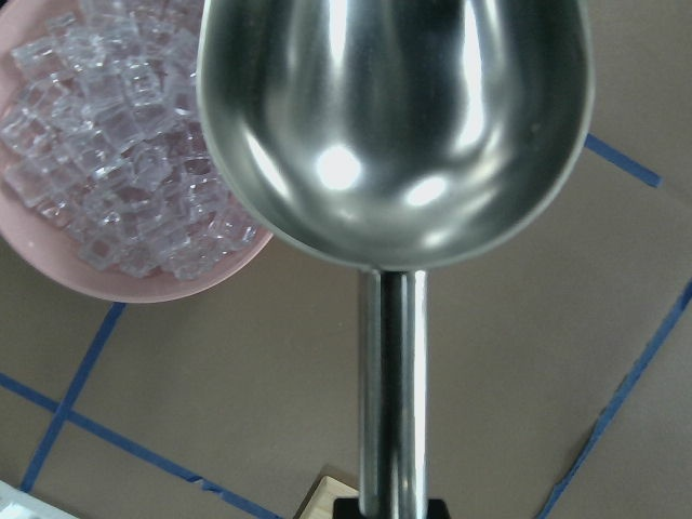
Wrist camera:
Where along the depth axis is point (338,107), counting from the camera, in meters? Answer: The depth is 0.151 m.
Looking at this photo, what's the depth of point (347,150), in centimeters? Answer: 15.1 cm or so.
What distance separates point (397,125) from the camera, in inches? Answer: I'd say 6.0 in.
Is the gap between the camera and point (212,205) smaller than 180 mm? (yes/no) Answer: No
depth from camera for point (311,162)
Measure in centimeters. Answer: It's about 15.0 cm away.
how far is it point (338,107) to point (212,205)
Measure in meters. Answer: Close to 0.205 m.
